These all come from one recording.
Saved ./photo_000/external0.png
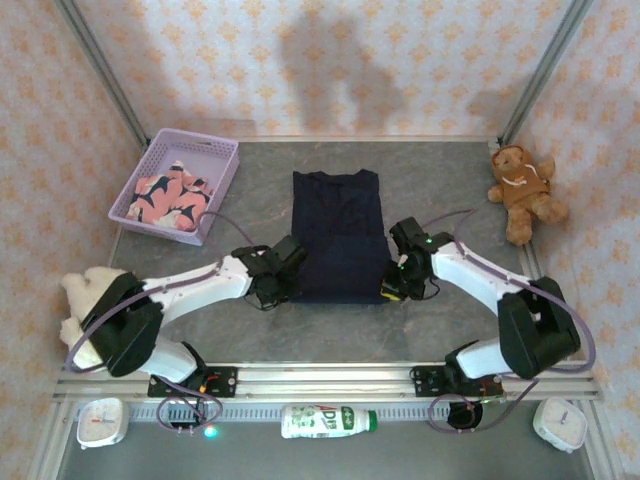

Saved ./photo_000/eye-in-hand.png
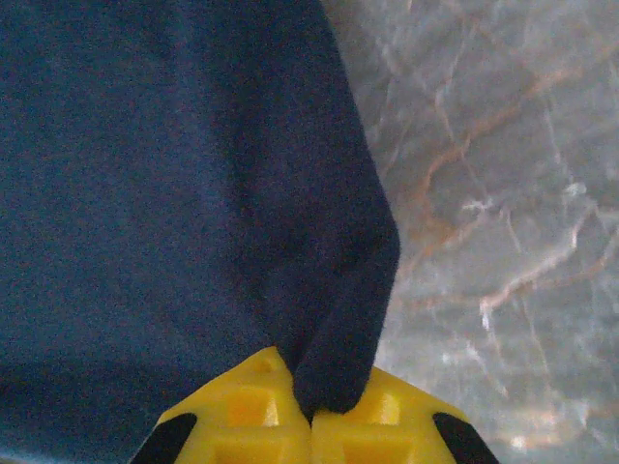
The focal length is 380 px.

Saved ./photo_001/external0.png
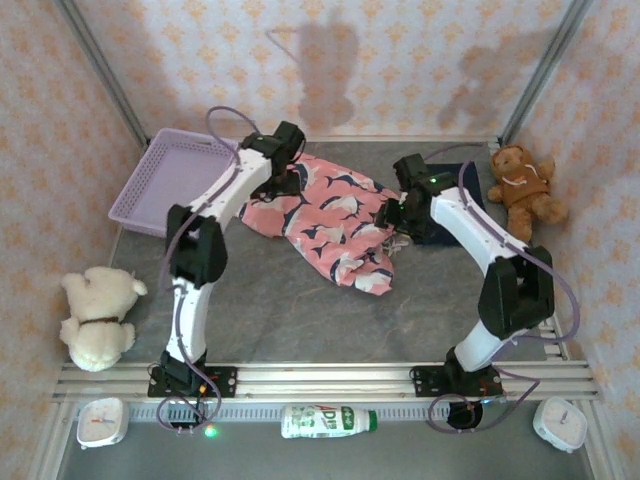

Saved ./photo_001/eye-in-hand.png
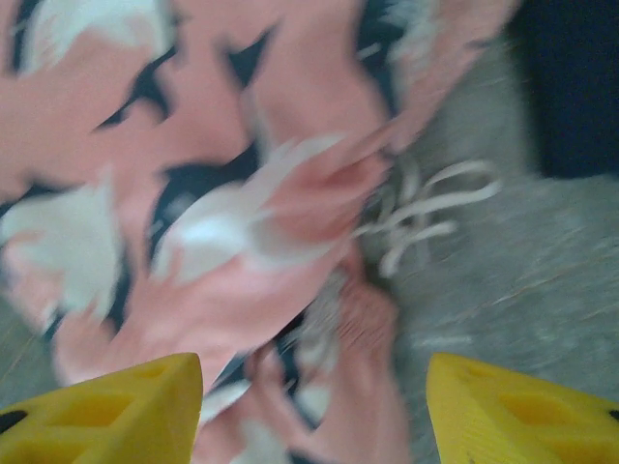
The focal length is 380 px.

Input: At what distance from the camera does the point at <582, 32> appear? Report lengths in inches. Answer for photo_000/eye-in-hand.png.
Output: Around 2.8 inches.
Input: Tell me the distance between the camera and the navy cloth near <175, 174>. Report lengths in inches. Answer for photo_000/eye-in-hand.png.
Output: It's 4.4 inches away.
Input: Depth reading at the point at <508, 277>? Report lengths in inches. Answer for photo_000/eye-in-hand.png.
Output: It's about 4.1 inches away.
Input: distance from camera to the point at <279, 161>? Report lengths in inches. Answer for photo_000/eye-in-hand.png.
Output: It's roughly 4.0 inches from the lens.
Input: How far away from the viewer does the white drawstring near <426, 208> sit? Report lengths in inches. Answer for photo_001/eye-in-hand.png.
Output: Close to 7.5 inches.
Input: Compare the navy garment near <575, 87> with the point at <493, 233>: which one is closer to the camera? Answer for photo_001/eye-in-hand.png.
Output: Looks like the navy garment near <575, 87>.
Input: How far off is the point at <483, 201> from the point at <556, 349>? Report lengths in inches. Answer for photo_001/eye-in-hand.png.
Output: That's roughly 3.4 inches.
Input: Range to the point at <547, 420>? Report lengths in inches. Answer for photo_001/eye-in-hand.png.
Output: About 2.7 inches from the camera.
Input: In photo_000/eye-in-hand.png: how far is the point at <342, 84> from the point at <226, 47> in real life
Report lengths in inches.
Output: roughly 1.2 inches
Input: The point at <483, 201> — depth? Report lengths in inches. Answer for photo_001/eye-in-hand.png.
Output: Somewhere near 7.2 inches.
